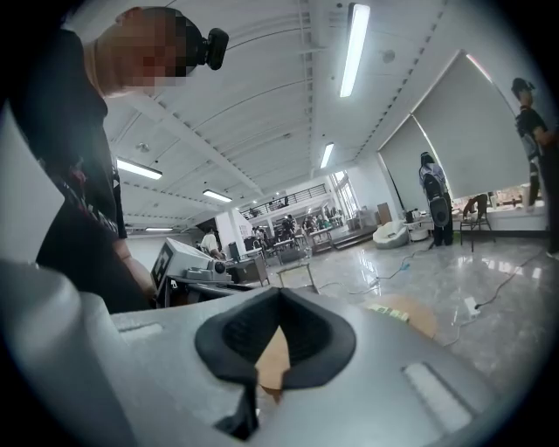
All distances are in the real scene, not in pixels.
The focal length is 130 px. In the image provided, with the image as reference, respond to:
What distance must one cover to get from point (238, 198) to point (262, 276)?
10.023 ft

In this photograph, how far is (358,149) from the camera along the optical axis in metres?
3.64

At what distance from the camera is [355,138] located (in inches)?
116.78

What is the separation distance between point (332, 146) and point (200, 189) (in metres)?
3.49

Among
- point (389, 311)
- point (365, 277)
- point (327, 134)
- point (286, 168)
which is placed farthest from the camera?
point (286, 168)

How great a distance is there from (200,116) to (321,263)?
3916mm

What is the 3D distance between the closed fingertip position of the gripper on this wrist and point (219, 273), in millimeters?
121

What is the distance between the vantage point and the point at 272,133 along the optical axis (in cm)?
217.0

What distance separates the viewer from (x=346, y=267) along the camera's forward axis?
8.314ft

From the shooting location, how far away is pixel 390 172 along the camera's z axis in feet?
10.04

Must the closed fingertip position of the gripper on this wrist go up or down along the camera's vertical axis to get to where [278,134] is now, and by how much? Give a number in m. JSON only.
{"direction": "up", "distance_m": 1.759}

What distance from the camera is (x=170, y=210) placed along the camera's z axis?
3.64 meters

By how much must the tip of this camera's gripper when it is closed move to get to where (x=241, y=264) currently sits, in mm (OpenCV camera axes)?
(-904, 904, 2763)

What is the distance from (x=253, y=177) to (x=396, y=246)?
13.211ft

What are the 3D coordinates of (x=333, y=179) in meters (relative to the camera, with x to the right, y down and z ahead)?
(2.093, -1.771, 4.962)

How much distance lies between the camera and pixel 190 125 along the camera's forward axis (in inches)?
54.84

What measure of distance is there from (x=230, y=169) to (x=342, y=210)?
13.813 ft

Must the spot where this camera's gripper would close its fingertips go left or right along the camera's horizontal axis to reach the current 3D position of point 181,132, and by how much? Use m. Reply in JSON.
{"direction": "left", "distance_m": 1.393}

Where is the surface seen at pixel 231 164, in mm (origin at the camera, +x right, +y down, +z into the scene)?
(-1104, -1291, 2648)

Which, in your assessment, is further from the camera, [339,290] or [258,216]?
[258,216]

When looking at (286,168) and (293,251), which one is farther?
(293,251)

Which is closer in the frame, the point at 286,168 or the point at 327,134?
the point at 327,134

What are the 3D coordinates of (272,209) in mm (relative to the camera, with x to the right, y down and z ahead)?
(-372, -536, 5265)

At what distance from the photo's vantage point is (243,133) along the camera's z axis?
194.8 centimetres

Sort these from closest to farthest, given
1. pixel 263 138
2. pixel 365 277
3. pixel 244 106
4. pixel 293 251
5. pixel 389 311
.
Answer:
pixel 389 311 < pixel 244 106 < pixel 365 277 < pixel 263 138 < pixel 293 251

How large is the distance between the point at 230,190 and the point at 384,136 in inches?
185.86

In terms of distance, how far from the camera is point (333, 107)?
184.6cm
